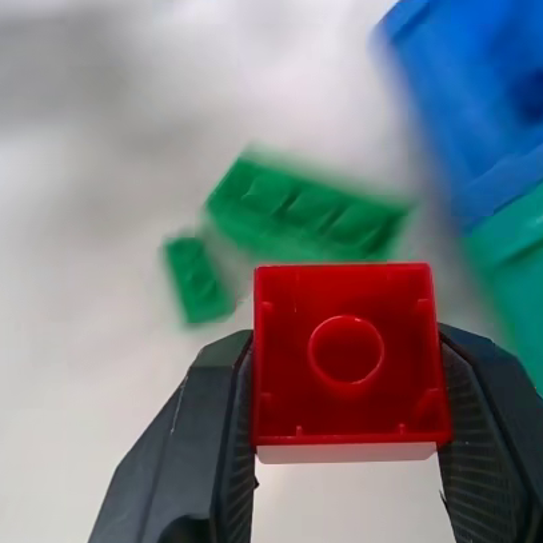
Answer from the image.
After a horizontal flip of the picture, would the green block located at (206, 300) sit further to the left or right than the red block located at (347, 351)?
right

In an unmirrored copy of the camera image, which side of the green block located at (206, 300) would the red block located at (347, 351) appear on: right or left?
right

Making a collage where they overlap and the real depth order is kept, which of the green block located at (206, 300) or the red block located at (347, 351) goes behind?
the green block

